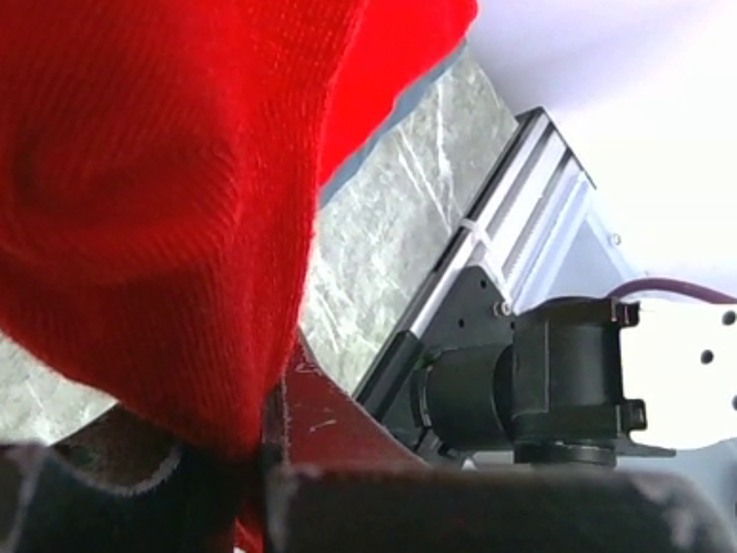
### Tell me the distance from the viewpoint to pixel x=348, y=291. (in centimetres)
45.6

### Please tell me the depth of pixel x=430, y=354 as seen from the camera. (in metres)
0.475

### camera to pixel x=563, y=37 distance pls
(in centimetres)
59.5

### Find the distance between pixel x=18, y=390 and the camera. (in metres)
0.309

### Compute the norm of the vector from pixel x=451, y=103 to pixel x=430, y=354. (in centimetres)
20.4

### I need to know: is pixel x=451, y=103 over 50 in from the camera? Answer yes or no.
no

